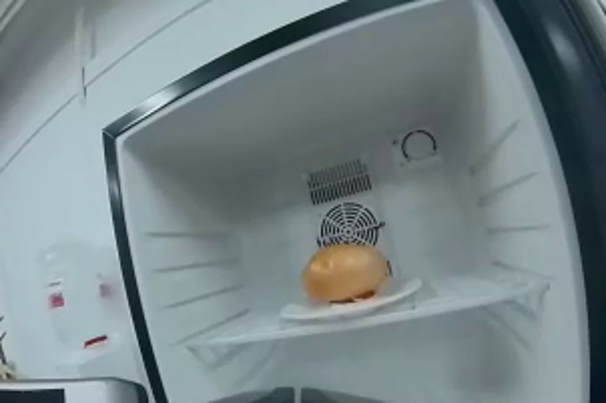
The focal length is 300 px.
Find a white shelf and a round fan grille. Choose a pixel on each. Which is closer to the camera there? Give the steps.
White shelf: at (490, 301), depth ~ 21.9 cm
Round fan grille: at (352, 223), depth ~ 42.1 cm
Depths: 21.9 < 42.1
Closer: white shelf
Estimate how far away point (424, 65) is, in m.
0.265
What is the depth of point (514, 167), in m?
0.223
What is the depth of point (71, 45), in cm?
136.5
